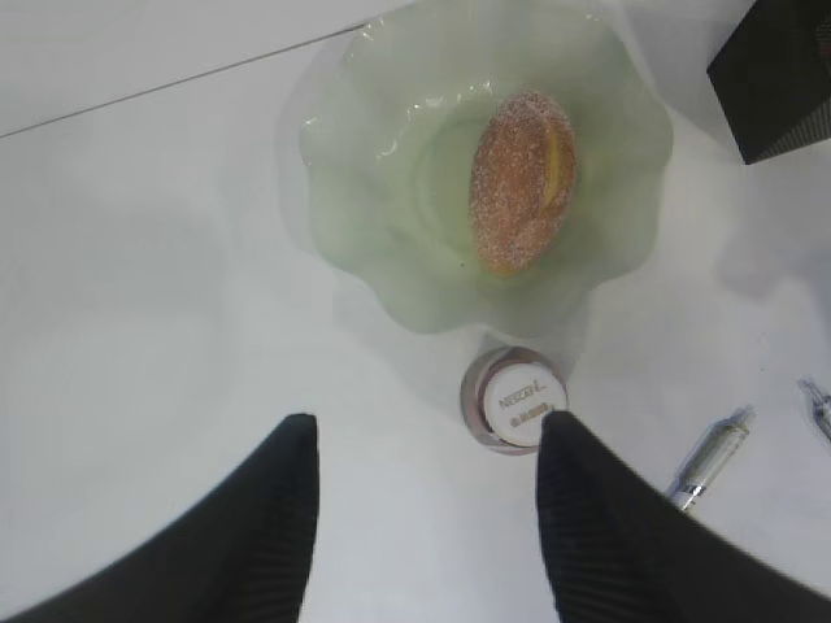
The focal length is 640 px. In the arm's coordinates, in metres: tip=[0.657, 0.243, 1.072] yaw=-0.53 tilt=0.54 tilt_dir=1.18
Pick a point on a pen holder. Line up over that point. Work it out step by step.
Pen holder: pixel (769, 72)
Where the gripper would land: (458, 413)
Offset right in the picture ≈ 0.174 m
Offset up in the picture ≈ 0.194 m
Picture right, in the arm's axes = (cos(yaw), sin(yaw)) = (cos(-0.53), sin(-0.53)) = (0.863, -0.506)
Picture up, in the arm's axes = (-sin(yaw), cos(yaw)) = (0.506, 0.863)
Move = offset right * picture right + offset up * picture up = 0.174 * (0.863, -0.506) + 0.194 * (0.506, 0.863) = (0.248, 0.079) m
Goal = tip + move = (0.657, 0.243) + (0.248, 0.079) = (0.905, 0.322) m
Length of the move = sqrt(0.248^2 + 0.079^2) = 0.260 m
Lined up to begin with (within 0.02 m)? 0.260 >= 0.02, so no
